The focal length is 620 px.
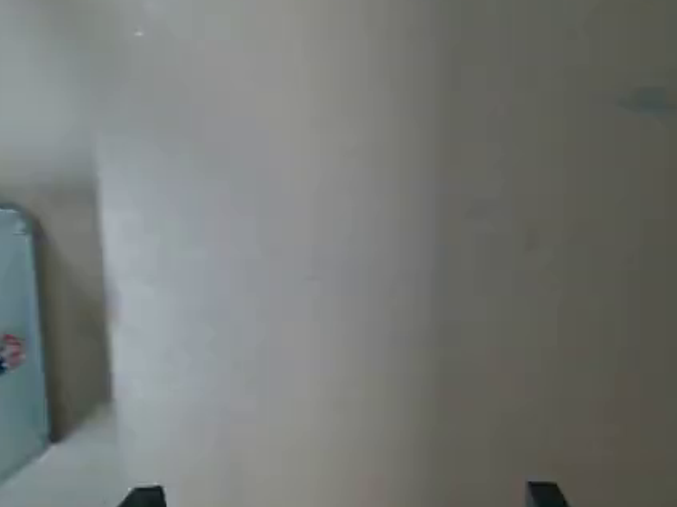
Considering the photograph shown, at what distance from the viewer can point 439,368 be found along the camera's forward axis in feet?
1.843

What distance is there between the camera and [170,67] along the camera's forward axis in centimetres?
56.2

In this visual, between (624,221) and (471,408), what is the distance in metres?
0.216

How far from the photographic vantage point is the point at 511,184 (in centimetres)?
52.2

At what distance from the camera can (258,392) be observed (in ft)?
1.970

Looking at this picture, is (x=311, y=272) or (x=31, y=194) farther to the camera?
(x=31, y=194)

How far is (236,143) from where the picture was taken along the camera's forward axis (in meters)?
0.562

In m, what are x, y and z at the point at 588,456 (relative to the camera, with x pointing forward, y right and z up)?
(0.549, 0.230, -0.188)

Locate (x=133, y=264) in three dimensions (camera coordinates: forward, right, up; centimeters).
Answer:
(60.2, -19.3, -1.1)

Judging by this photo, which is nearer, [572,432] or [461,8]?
[461,8]

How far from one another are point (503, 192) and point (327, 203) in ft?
0.505

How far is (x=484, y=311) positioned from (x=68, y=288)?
399mm

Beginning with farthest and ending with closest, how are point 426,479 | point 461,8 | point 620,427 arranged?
point 426,479
point 620,427
point 461,8

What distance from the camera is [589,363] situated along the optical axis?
53.5cm

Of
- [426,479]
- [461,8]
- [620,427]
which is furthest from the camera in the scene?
[426,479]

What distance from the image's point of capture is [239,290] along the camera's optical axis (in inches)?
23.06

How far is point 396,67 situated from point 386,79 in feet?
0.040

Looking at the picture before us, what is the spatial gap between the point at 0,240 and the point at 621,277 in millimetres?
545

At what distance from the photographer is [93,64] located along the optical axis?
1.886ft

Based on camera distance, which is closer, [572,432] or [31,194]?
[572,432]

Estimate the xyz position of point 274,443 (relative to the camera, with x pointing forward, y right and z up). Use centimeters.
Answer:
(60.7, -6.2, -18.7)

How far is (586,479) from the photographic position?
1.814ft

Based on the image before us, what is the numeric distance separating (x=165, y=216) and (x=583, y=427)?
0.430 meters
